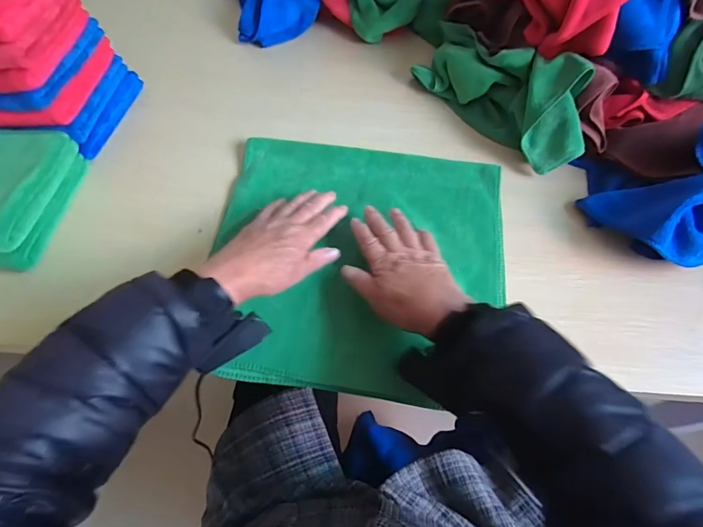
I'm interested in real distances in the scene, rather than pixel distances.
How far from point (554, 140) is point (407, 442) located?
0.514 meters

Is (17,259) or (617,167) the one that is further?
(617,167)

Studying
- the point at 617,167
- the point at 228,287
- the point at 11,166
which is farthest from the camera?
the point at 617,167

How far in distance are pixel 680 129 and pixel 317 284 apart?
0.489 metres

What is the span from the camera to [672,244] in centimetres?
42.4

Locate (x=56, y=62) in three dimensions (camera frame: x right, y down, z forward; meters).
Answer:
(-0.369, -0.252, 0.495)

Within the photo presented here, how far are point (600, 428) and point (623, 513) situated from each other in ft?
0.138

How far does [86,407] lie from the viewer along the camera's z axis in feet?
0.848

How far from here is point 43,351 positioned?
274mm

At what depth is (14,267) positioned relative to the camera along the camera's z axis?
1.441 feet

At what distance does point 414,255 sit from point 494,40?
38.6 centimetres

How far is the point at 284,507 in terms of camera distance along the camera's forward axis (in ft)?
1.356

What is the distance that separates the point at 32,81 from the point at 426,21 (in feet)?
1.977

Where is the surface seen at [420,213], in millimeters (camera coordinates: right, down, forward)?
(85, -62, 491)

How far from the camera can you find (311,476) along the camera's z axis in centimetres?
47.6

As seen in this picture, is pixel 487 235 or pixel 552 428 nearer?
pixel 552 428

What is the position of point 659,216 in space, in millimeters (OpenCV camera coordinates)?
(330, -50, 424)

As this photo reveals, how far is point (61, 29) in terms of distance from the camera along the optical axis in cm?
49.9

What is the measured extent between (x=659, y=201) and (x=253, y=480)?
0.552 metres

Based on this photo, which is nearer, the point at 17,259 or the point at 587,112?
the point at 17,259

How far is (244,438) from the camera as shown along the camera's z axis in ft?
1.623

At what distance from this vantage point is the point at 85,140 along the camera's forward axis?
0.530 m

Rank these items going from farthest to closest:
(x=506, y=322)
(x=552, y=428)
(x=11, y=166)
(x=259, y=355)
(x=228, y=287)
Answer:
1. (x=11, y=166)
2. (x=259, y=355)
3. (x=228, y=287)
4. (x=506, y=322)
5. (x=552, y=428)
